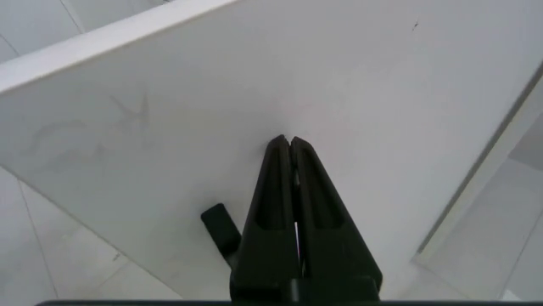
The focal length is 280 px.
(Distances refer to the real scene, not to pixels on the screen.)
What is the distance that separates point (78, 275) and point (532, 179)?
139.4cm

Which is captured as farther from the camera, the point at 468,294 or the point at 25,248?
the point at 25,248

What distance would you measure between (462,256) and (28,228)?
1.32m

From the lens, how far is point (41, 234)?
0.88 m

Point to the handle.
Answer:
(219, 229)

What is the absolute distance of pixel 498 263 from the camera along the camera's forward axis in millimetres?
700

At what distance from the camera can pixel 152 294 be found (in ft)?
2.40

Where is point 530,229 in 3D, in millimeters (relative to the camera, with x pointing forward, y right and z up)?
(745, 728, -207)

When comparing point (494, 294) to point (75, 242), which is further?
point (75, 242)

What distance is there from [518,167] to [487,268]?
0.40 meters

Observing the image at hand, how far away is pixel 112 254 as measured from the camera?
818mm

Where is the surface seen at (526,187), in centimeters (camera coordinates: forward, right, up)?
(82.8, 79.7, -10.0)

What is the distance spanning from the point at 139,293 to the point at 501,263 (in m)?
0.96

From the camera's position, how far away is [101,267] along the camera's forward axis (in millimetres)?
789

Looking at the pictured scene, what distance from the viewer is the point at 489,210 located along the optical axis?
79.5 centimetres

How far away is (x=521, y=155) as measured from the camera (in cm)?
88.3

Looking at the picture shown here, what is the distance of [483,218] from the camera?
30.72 inches
